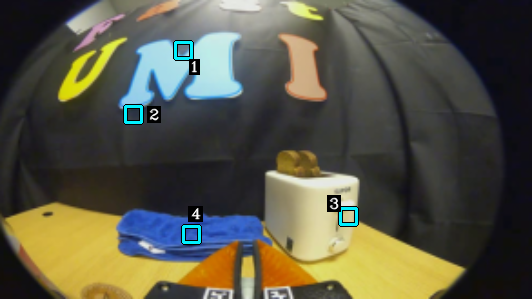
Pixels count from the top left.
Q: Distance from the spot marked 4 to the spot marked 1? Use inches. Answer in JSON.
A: {"result_in": 22.2}
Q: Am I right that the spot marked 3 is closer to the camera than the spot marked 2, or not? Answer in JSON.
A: {"result": true}
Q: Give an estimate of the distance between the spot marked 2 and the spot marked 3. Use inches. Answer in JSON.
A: {"result_in": 21.9}
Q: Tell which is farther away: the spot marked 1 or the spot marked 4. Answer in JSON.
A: {"result": "spot marked 1"}
